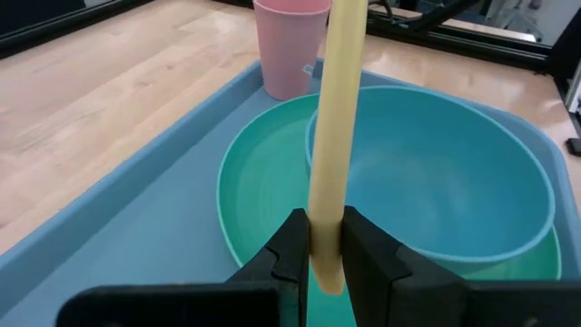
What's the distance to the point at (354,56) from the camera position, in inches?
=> Roughly 3.5 in from the viewpoint.
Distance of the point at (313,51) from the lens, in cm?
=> 32.2 cm, roughly.
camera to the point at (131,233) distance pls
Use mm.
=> 226 mm or so.
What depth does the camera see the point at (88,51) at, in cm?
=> I'd estimate 42.9 cm.
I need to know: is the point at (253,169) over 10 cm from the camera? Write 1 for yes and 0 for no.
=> 1
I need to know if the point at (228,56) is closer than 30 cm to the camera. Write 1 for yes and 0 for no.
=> 0
